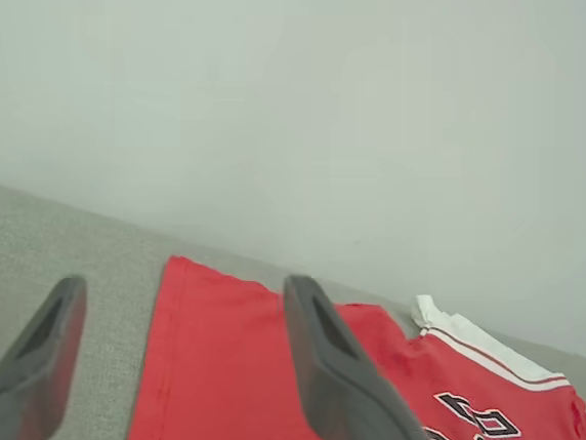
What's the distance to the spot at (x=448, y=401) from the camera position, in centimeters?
38.5 cm.

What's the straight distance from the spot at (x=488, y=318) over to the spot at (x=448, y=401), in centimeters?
46.8 cm.

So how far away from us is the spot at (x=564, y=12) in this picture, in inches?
24.1 in.

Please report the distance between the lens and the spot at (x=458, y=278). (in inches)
30.2 in.

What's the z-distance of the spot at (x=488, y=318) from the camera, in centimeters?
81.8 cm.

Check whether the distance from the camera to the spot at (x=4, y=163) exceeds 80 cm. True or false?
False.

